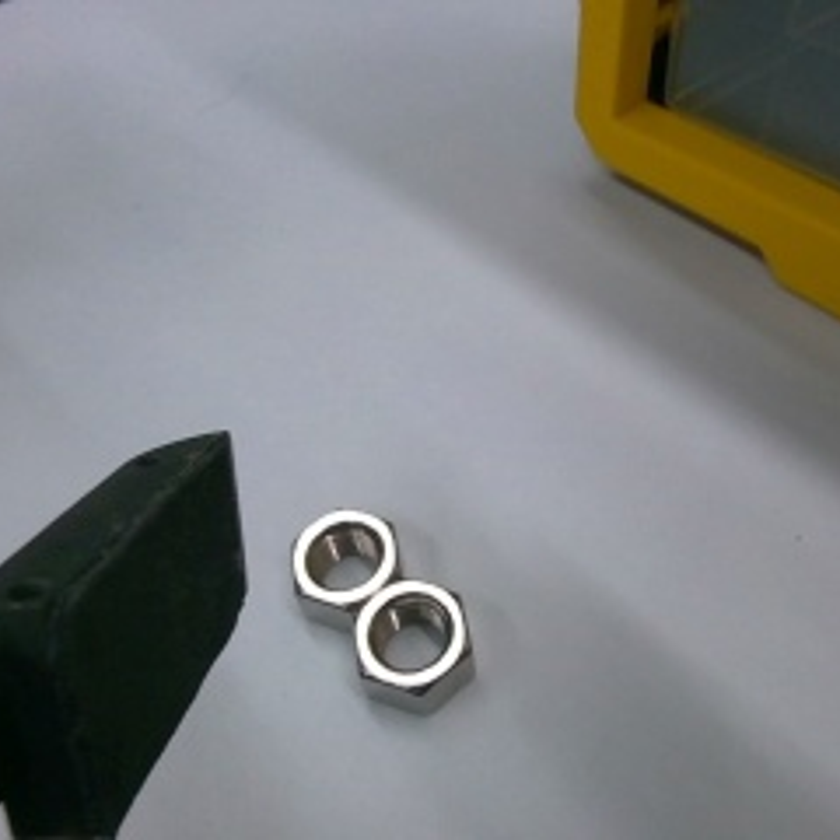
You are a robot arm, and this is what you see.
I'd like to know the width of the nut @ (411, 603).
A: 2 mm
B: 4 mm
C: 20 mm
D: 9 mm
C

